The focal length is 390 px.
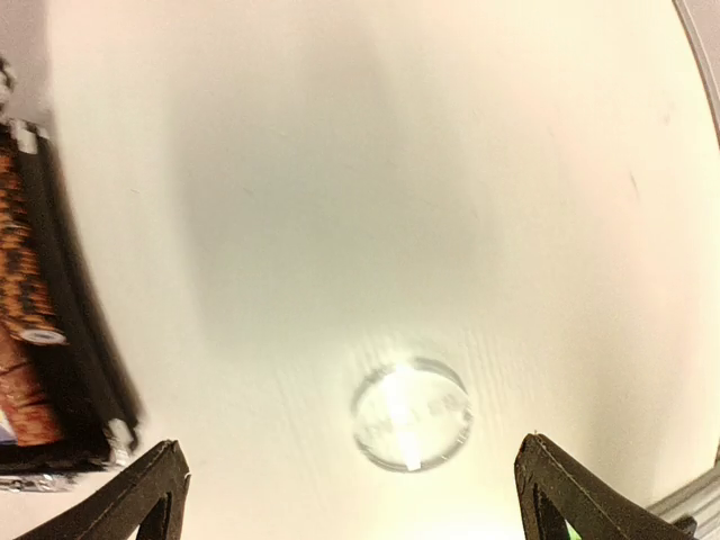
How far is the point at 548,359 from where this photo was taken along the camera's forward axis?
19.1cm

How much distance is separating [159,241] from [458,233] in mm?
157

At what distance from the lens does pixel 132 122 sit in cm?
18.4

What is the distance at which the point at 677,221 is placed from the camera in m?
0.179

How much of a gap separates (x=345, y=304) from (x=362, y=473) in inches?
4.00

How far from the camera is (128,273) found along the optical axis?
19.4cm

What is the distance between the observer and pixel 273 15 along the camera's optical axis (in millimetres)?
175

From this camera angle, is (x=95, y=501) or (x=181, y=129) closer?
(x=95, y=501)

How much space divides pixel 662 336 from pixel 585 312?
2.70 inches

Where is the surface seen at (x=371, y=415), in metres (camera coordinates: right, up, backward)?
(0.011, -0.078, -0.198)

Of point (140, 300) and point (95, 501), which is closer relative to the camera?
point (95, 501)

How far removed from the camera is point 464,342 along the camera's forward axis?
192mm

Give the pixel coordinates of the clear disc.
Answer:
(411, 415)

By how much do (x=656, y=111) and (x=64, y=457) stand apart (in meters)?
0.417

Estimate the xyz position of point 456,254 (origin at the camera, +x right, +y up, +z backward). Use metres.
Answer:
(0.052, 0.008, -0.187)

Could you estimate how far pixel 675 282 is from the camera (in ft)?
0.601

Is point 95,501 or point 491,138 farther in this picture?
point 491,138

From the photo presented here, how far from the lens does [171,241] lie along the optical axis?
0.626ft
